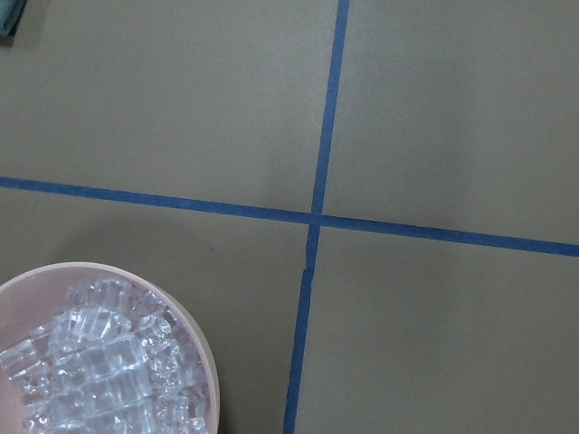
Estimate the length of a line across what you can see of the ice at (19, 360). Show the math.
Real span: about 2.1 cm
Endpoints: (11, 347), (25, 369)
Span in pixels = sqrt((25 - 11)^2 + (369 - 347)^2) = 26 px
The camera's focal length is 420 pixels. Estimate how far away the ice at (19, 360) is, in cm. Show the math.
Depth = focal length * real span / span in pixels = 420 * 2.1 / 26 = 33.9 cm
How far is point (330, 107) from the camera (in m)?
0.387
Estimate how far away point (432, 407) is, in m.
0.348
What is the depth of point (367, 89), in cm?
38.6
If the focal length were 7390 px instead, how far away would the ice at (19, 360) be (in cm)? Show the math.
Depth = focal length * real span / span in pixels = 7390 * 2.1 / 26 = 596.9 cm
